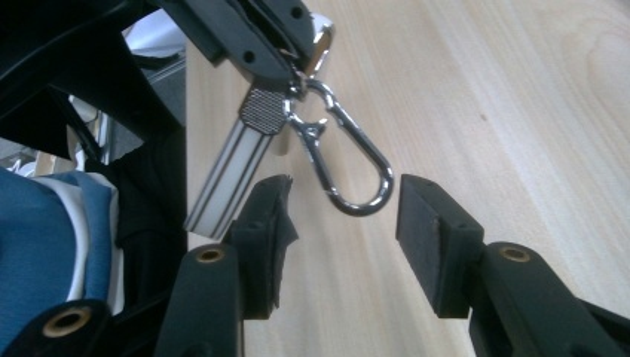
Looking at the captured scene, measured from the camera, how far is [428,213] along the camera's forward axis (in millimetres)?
78

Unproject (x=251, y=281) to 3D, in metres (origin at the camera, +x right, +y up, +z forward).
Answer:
(-0.014, -0.024, 0.074)

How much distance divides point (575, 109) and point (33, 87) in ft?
1.500

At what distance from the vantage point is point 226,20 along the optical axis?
0.267 ft

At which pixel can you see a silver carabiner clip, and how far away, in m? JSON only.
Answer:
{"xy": [349, 158], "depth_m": 0.187}

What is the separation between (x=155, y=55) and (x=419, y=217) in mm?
1539

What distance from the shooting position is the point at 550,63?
16.9 cm

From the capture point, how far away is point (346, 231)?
17.1 cm

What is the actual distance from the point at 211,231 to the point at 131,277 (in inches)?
5.39

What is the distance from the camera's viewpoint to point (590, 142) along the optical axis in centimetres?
14.9

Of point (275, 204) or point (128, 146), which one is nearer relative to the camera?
point (275, 204)

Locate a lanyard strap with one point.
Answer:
(226, 174)

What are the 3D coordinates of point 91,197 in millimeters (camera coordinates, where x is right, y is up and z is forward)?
(-189, -16, 271)

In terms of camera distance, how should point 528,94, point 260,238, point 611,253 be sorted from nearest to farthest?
point 260,238, point 611,253, point 528,94

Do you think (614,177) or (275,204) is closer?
(275,204)

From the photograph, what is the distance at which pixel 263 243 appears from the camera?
0.241ft

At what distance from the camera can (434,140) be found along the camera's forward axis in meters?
0.174

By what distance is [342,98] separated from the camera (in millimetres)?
205

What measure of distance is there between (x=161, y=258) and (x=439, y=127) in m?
0.223
